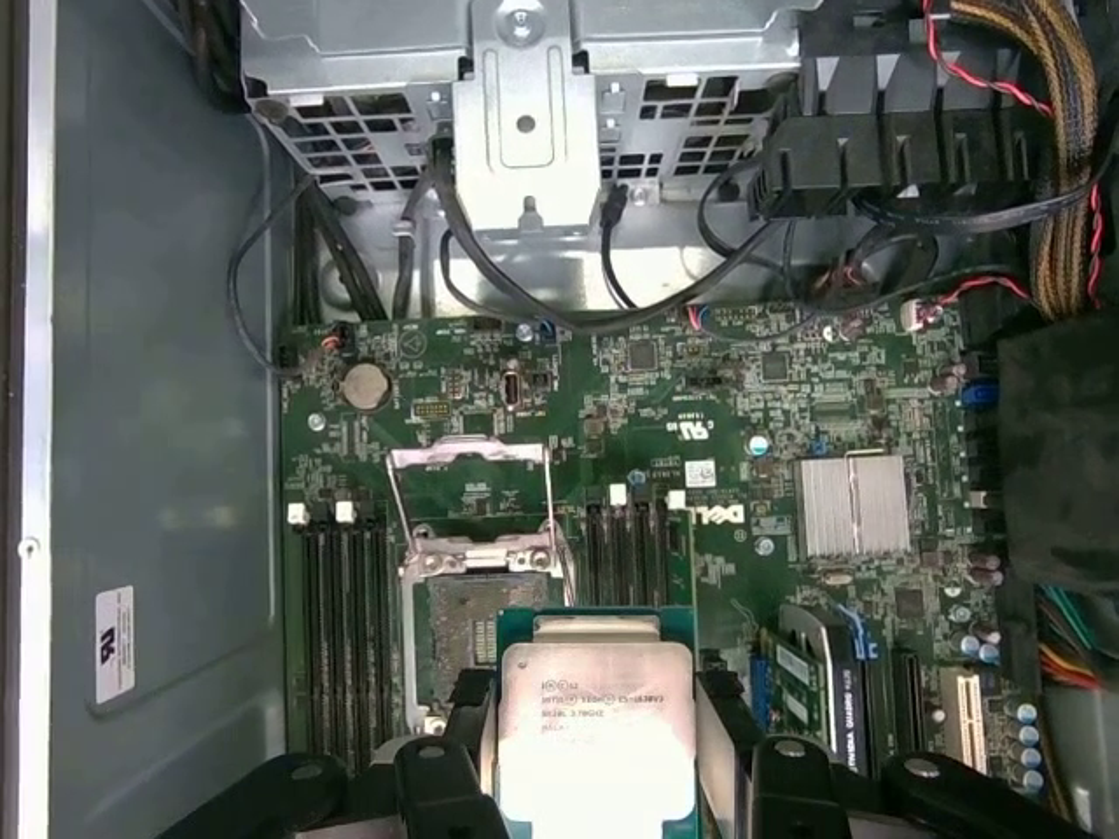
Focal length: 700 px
How wide does the hand have to open to take the silver heatsink at (852, 502)? (in inches)
Answer: 1.8 inches wide.
